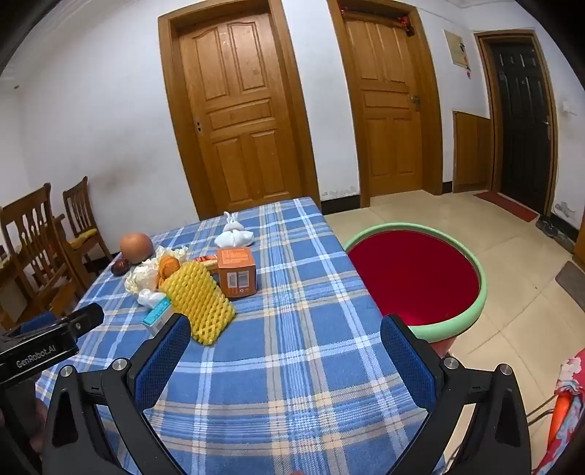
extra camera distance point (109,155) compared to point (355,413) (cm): 116.1
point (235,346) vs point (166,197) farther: point (166,197)
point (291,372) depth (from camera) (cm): 17.6
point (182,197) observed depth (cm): 159.2
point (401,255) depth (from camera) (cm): 39.0
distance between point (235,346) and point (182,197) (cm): 165.7
